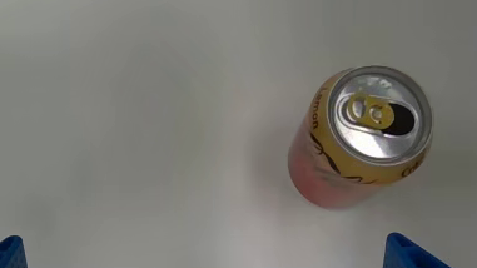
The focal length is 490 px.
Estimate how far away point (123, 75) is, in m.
0.397
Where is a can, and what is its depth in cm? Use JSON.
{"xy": [354, 135], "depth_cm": 24.8}
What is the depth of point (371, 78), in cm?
25.7
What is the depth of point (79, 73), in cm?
40.0
